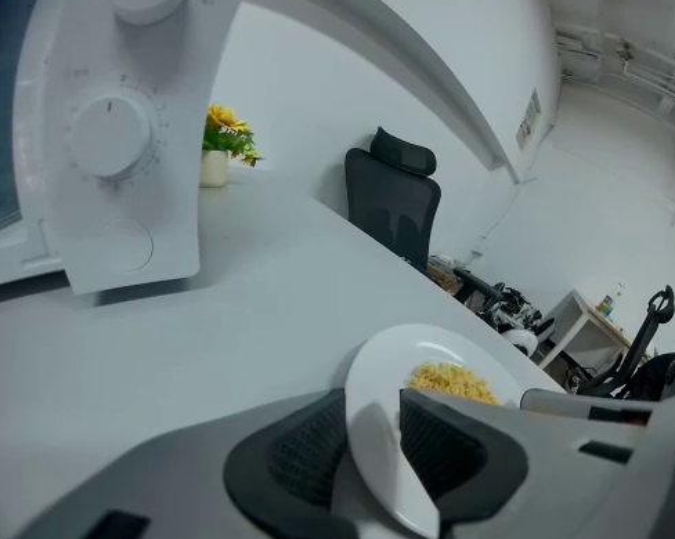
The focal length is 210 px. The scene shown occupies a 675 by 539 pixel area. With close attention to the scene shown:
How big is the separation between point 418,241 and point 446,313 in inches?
31.01

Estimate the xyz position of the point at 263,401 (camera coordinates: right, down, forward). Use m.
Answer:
(-0.041, 0.069, 0.098)

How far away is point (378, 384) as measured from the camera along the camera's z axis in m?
0.110

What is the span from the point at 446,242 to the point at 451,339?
6.234 feet

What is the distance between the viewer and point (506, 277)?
1992 millimetres

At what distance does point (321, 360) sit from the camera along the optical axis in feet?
0.430

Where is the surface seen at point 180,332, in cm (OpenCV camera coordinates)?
(-10.3, 3.8, 11.9)

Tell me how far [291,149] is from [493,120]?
1.308 meters

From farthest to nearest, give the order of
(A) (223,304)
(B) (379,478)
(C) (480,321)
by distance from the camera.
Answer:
(C) (480,321)
(A) (223,304)
(B) (379,478)

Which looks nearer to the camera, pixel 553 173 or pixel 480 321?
pixel 480 321

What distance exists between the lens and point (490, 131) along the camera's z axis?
1089 millimetres

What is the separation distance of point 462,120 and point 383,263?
4.700ft

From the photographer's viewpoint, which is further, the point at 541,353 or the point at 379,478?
the point at 541,353

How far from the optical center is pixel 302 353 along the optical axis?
132 millimetres

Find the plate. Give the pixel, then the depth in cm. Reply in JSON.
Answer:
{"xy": [376, 418], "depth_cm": 9.7}

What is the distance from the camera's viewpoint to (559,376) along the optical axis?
1152 millimetres

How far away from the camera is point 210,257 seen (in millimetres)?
197

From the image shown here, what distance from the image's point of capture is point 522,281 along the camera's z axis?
6.076 feet
